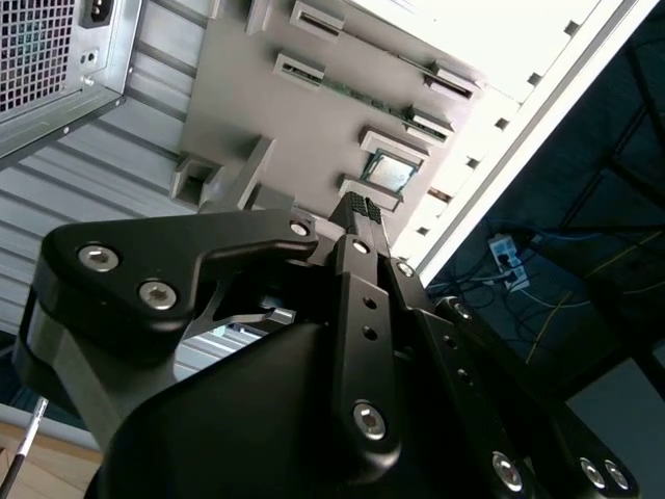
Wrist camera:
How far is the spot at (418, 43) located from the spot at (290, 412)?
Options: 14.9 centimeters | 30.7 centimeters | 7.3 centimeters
30.7 centimeters
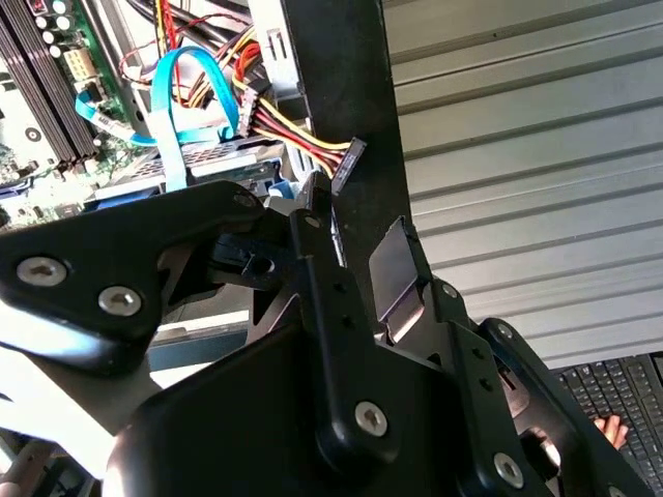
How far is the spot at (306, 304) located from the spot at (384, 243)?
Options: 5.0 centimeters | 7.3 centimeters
7.3 centimeters
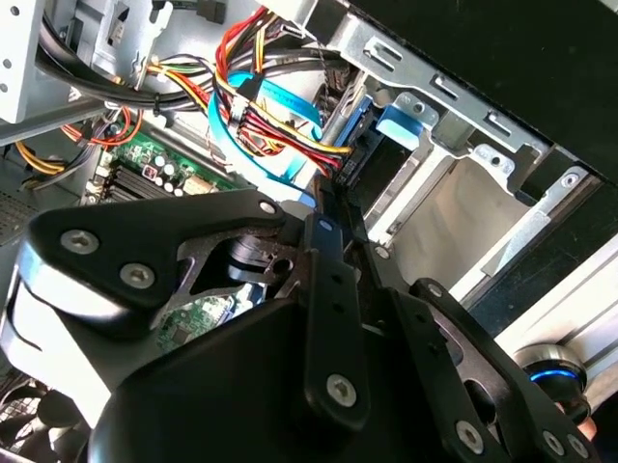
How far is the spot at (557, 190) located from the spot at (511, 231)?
2.1 centimeters
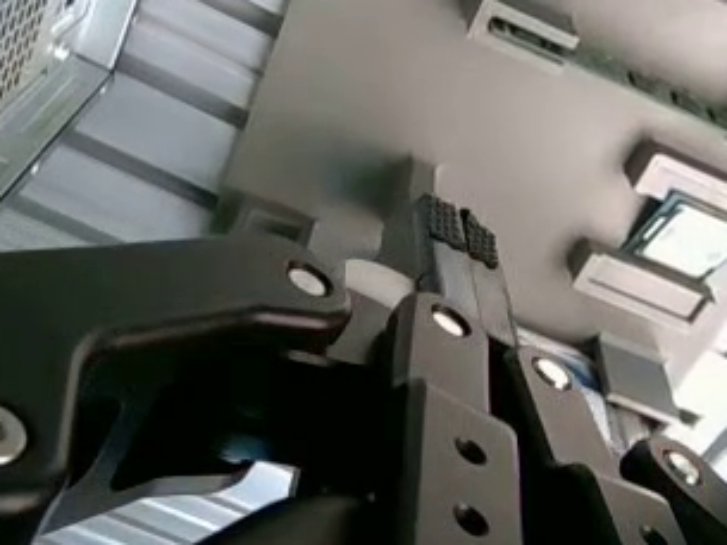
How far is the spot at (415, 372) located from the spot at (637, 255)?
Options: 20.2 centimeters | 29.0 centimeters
29.0 centimeters
